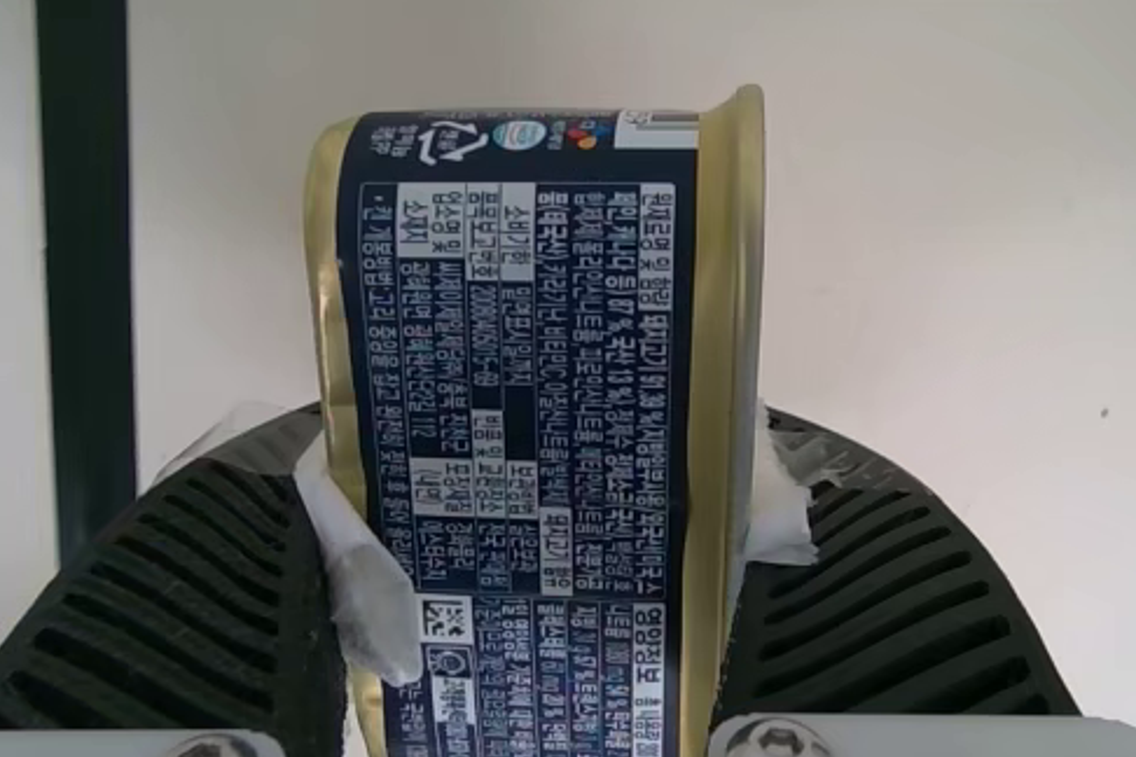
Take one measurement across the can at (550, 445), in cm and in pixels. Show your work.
True span ≈ 4.7 cm
Opposite edges: (328, 445), (751, 445)
Span in pixels = 751 - 328 = 423 px
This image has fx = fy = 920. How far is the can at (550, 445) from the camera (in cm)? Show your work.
Depth = focal length × true span / span in pixels = 920 × 4.7 / 423 = 10.2 cm
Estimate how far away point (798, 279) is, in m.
0.218
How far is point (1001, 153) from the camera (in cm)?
21.7
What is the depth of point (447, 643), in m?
0.107
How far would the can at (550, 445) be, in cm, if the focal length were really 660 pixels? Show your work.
Depth = focal length × true span / span in pixels = 660 × 4.7 / 423 = 7.3 cm
